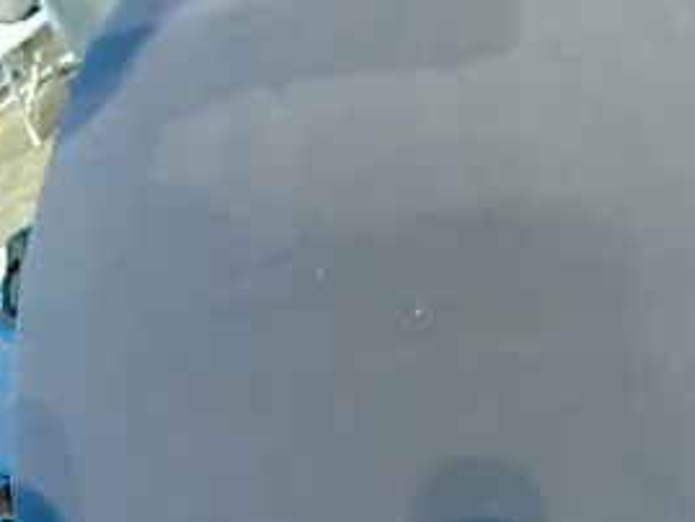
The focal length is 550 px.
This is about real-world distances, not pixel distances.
The point at (313, 58) to the point at (357, 246), how far?
Answer: 174 mm
Is it the point at (357, 246) or the point at (313, 58) that's closer to the camera?
Answer: the point at (357, 246)
Judging from the image, how far is the point at (618, 99) from the point at (47, 298)?
Answer: 427 mm
Work out how far the point at (505, 130) is from the point at (417, 329).
Answer: 143 mm
